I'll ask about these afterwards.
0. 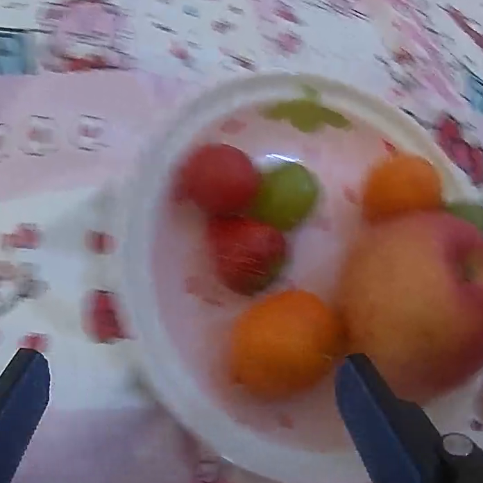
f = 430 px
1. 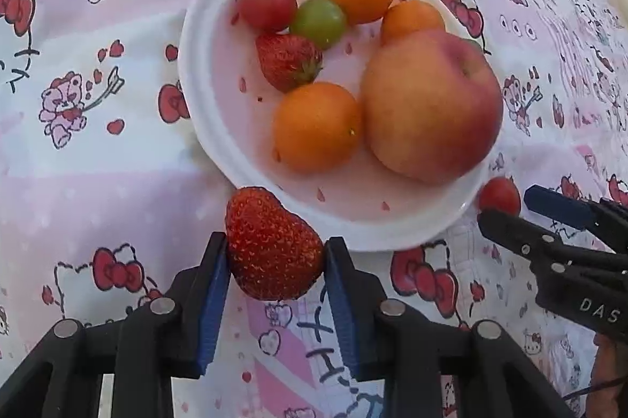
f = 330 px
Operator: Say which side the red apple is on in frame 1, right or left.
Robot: right
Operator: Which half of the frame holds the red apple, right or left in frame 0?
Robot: right
